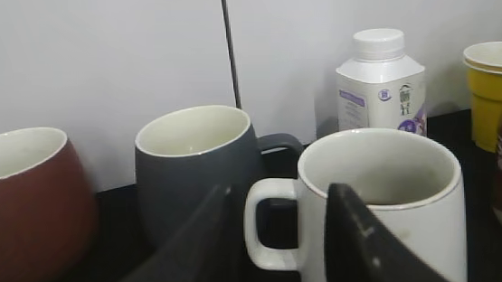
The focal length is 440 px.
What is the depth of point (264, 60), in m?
0.397
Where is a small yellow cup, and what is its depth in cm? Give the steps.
Location: (492, 61)
Edge pixels: (493, 42), (493, 151)
Span in the image = 151 - 42 = 109 px
Real span ≈ 10.2 cm
Distance from the camera = focal length · real span / span in the image = 440 · 10.2 / 109 = 41.2 cm
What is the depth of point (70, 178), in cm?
29.6
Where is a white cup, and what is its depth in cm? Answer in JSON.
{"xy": [406, 174], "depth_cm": 24.9}
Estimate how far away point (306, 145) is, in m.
0.435
